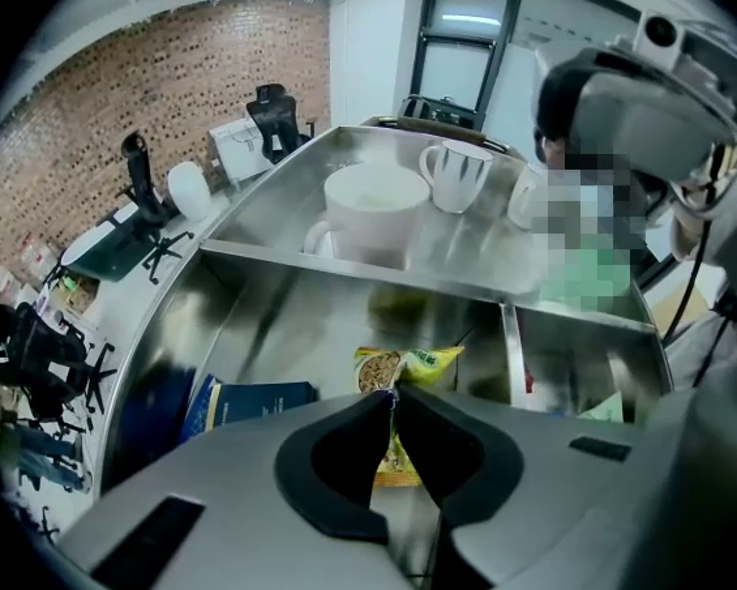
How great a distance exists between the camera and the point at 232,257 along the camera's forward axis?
0.137 metres

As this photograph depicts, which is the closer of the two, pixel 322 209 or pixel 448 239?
pixel 448 239

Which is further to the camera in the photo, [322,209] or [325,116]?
[325,116]

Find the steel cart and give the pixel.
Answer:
(296, 311)

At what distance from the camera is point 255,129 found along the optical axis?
1.677 metres

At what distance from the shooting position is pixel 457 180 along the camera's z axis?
0.228 metres

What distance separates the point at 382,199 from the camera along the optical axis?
0.434 ft

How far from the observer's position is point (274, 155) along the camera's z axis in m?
1.768

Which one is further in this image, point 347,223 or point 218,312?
point 218,312

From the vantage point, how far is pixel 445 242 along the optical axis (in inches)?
9.92

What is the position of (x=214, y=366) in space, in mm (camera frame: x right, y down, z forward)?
(-146, 67, 159)

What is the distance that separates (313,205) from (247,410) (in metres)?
0.280

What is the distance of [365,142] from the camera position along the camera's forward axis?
0.320 m

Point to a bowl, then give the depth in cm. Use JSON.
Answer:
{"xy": [375, 200], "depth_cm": 13.2}

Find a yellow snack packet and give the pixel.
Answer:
(411,364)

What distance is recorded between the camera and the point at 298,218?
27.1cm

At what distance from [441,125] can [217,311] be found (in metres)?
0.705

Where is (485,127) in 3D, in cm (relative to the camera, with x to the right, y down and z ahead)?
(131.4, -196.7, 161.4)

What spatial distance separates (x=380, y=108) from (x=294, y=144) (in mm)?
1237

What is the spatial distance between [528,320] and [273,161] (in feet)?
8.253
